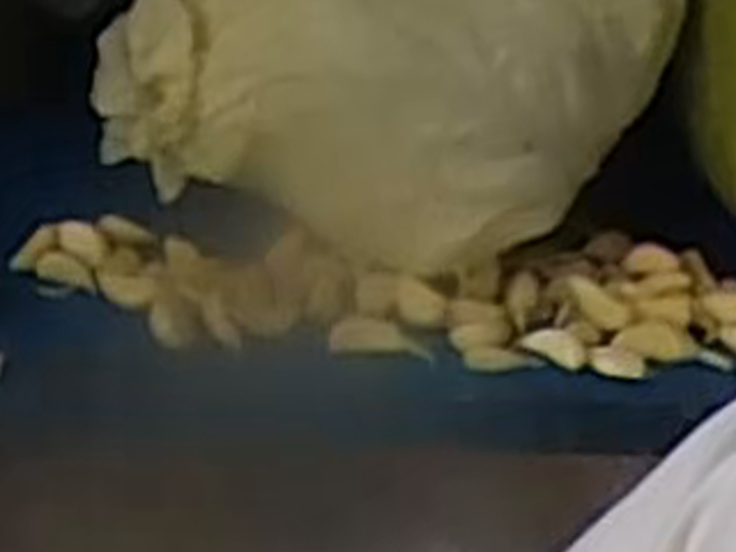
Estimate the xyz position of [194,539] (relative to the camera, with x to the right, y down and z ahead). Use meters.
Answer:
(-0.066, 0.100, 0.630)

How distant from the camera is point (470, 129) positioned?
502mm

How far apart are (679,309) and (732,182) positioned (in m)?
0.043

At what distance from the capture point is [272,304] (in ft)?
1.707

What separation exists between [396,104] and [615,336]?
10.4 cm

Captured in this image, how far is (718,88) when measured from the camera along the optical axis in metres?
0.526

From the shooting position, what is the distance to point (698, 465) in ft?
1.319

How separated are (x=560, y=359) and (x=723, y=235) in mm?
97

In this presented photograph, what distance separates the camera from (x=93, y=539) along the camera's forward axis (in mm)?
625

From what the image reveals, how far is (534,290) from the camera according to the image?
0.543 metres

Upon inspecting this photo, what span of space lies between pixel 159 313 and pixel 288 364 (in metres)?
0.042

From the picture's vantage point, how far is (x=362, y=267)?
53.6 centimetres

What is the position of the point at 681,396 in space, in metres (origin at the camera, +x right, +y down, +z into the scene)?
(0.096, 0.037, 0.525)

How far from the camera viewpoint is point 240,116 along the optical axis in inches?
19.94

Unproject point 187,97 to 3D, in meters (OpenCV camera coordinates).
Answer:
(-0.055, -0.054, 0.507)

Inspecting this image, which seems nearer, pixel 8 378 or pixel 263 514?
pixel 8 378

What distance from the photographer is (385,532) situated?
0.636 metres

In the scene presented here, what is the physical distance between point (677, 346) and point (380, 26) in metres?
0.141

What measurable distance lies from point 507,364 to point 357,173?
0.243 feet
